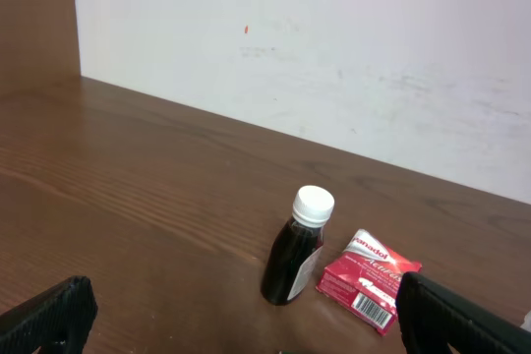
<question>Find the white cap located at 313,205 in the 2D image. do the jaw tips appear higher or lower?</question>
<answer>lower</answer>
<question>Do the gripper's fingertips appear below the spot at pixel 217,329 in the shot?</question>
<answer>no</answer>
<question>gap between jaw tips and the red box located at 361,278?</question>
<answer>23.1 cm</answer>
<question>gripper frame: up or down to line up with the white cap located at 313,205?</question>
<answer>down</answer>
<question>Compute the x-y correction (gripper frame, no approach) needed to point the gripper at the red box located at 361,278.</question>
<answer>right by 11.3 cm, down by 13.7 cm</answer>
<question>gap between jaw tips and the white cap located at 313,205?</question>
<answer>15.7 cm</answer>
